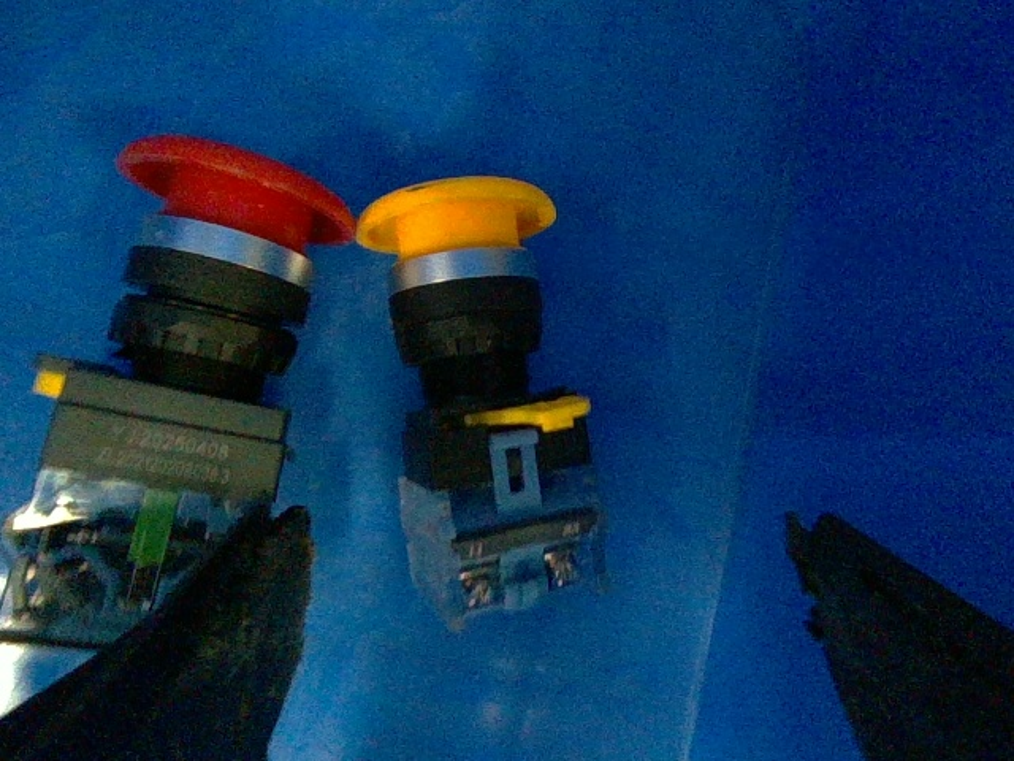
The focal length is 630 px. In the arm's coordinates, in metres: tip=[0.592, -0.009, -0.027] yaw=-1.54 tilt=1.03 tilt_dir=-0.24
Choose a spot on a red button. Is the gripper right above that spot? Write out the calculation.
Red button: pixel (232, 191)
Going straight down, the gripper lands at: (497, 555)
Gap right in the picture ≈ -0.058 m
Gap up in the picture ≈ 0.056 m
Picture right, in the arm's axes = (cos(yaw), sin(yaw)) = (cos(-1.54), sin(-1.54)) = (0.031, -1.000)
Picture up, in the arm's axes = (-sin(yaw), cos(yaw)) = (1.000, 0.031)
Move = gap right * picture right + gap up * picture up = -0.058 * (0.031, -1.000) + 0.056 * (1.000, 0.031) = (0.054, 0.060) m
New position = tip + move = (0.592, -0.009) + (0.054, 0.060) = (0.646, 0.051) m
Length of the move = sqrt(0.054^2 + 0.060^2) = 0.081 m
Lined up (within 0.02 m)? 0.081 >= 0.02, so no
